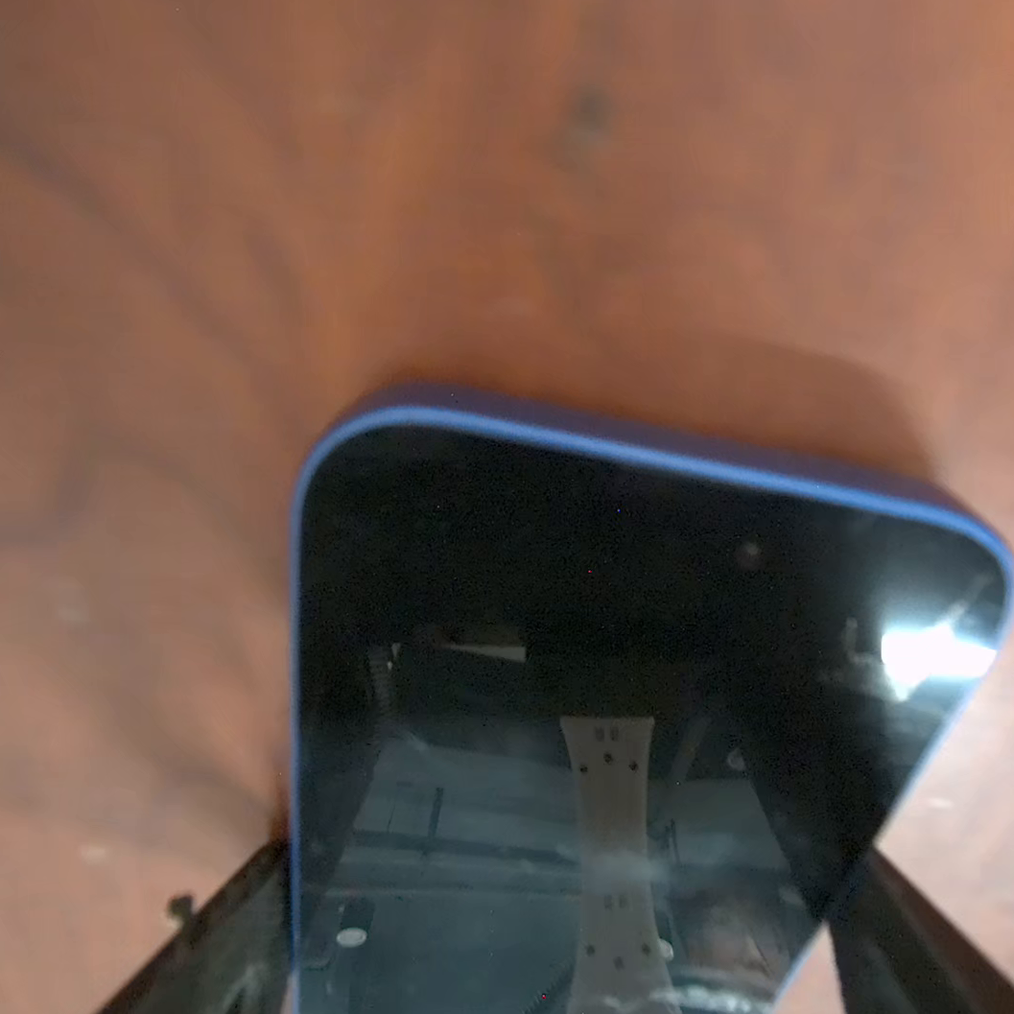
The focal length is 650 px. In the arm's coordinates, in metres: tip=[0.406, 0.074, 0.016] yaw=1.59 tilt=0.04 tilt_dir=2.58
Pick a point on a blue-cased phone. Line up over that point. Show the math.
Blue-cased phone: pixel (555, 546)
Where the gripper would land: (567, 840)
Gap right in the image ≈ -0.001 m
Gap up in the image ≈ 0.055 m
Image right, in the arm's axes = (cos(yaw), sin(yaw)) = (cos(1.59), sin(1.59)) = (-0.019, 1.000)
Image up, in the arm's axes = (-sin(yaw), cos(yaw)) = (-1.000, -0.019)
Move = gap right × image right + gap up × image up = -0.001 × (-0.019, 1.000) + 0.055 × (-1.000, -0.019) = (-0.055, -0.002) m
Target = tip + move = (0.406, 0.074) + (-0.055, -0.002) = (0.351, 0.072) m
Distance to move = √((-0.055)² + (-0.002)²) = 0.055 m
Lined up before the move (within 0.02 m)? 0.055 ≥ 0.02, so no
